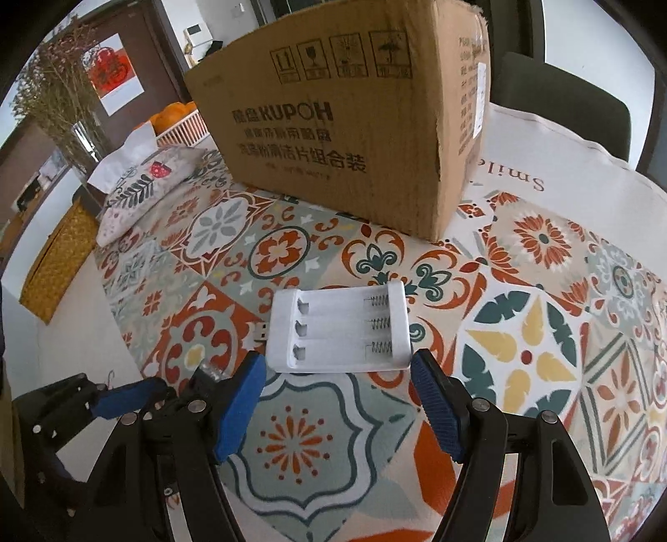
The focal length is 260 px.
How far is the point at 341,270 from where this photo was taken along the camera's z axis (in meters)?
0.169

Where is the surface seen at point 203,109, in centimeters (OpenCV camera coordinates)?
(-12.6, -16.8, 17.5)

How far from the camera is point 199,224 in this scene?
24.3cm

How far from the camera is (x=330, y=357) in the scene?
12.9cm

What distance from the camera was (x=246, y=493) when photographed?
0.101 m

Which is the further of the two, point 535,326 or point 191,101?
point 191,101

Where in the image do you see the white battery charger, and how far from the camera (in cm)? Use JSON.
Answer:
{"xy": [339, 327], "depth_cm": 13.8}

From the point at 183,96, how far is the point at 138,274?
206.1 cm

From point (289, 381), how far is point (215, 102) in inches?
8.86

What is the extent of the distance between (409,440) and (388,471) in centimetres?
1.9

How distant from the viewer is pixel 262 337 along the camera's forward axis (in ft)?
0.503

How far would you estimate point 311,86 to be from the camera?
0.355 feet

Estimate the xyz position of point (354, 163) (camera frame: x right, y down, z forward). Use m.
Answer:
(0.011, -0.075, 0.144)

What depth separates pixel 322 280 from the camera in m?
0.168

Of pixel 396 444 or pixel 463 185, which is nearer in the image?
pixel 396 444

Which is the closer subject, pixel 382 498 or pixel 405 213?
pixel 382 498

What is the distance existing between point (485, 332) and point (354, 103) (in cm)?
14.1

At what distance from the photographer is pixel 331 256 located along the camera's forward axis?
0.581ft
